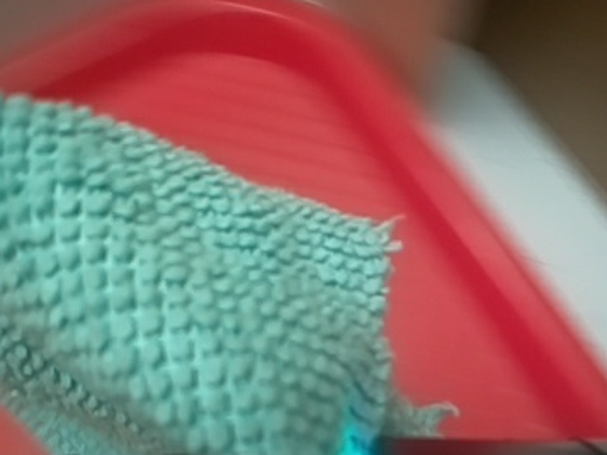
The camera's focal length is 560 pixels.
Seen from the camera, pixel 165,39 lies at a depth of 182 mm.
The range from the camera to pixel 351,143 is 183 mm.
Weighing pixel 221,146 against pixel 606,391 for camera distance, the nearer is pixel 606,391.
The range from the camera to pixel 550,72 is 183 mm.
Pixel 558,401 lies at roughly 156 mm from the camera.
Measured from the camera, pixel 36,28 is 169 mm away.
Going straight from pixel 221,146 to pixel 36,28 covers 65 mm.
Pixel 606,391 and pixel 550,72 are 101 mm apart.
